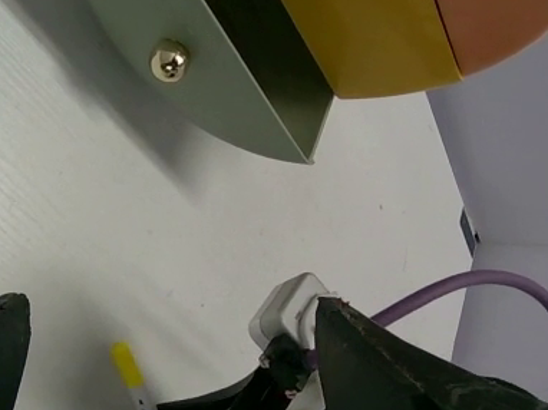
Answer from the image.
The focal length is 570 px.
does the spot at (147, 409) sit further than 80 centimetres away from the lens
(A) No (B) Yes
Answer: A
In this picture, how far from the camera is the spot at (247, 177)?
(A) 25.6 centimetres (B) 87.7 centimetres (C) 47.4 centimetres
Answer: C
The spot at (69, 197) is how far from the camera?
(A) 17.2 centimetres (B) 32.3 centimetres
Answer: B
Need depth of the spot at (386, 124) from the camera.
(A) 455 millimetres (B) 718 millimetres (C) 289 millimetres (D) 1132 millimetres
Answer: B
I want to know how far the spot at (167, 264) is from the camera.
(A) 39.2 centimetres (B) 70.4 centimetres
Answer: A
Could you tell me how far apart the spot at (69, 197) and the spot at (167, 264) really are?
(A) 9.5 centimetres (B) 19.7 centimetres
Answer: A
